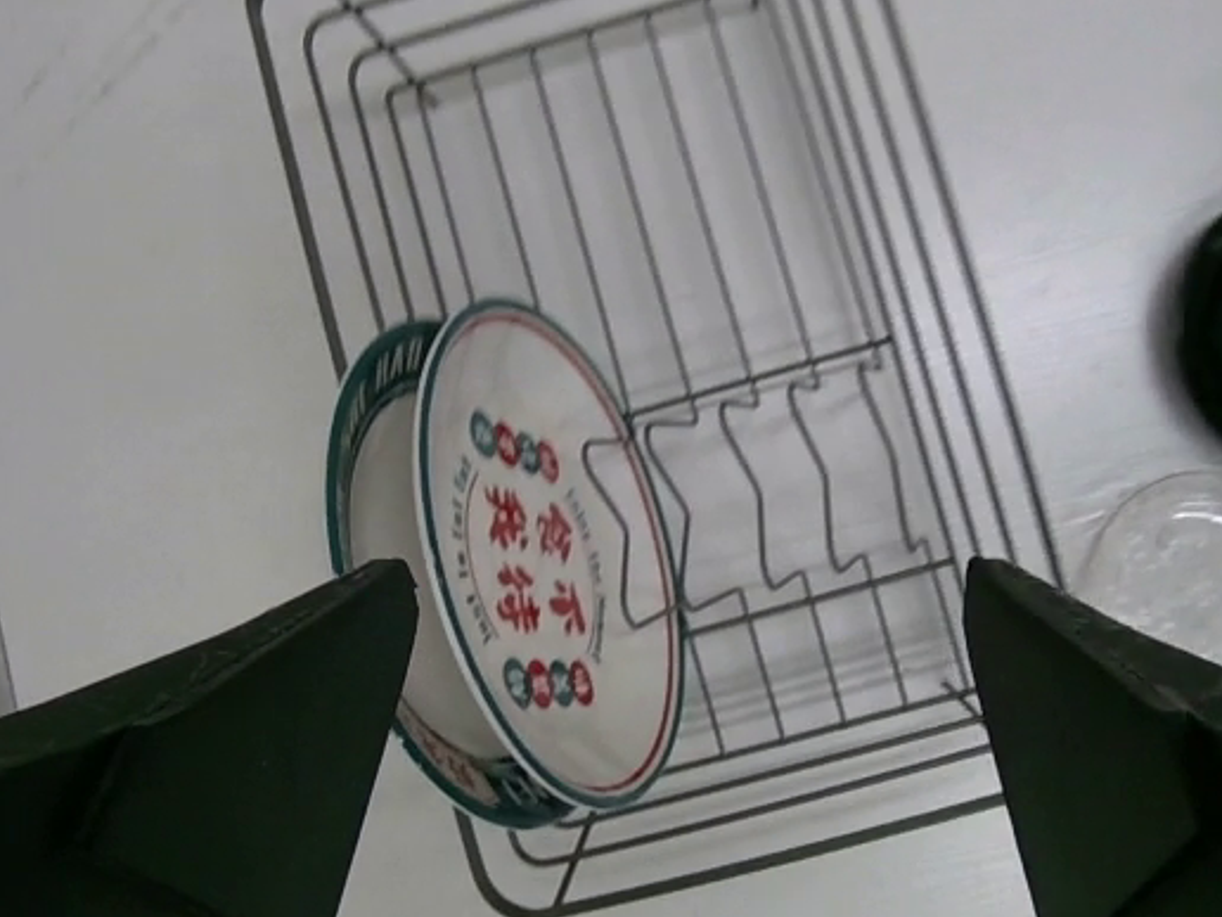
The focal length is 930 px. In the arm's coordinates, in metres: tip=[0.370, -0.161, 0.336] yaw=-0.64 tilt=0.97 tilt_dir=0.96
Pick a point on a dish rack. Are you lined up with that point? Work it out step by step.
Dish rack: pixel (759, 856)
Where the gripper would land if it went straight down: (737, 562)
Gap right in the picture ~ 0.008 m
Gap up in the picture ~ -0.146 m
Picture right, in the arm's axes = (cos(yaw), sin(yaw)) = (cos(-0.64), sin(-0.64)) = (0.802, -0.597)
Picture up, in the arm's axes = (-sin(yaw), cos(yaw)) = (0.597, 0.802)
Move = gap right * picture right + gap up * picture up = 0.008 * (0.802, -0.597) + (-0.146) * (0.597, 0.802) = (-0.081, -0.122) m
Target = tip + move = (0.370, -0.161) + (-0.081, -0.122) = (0.289, -0.283) m
Distance to move = sqrt((-0.081)**2 + (-0.122)**2) = 0.146 m
Lined up (within 0.02 m)? 0.146 >= 0.02, so no
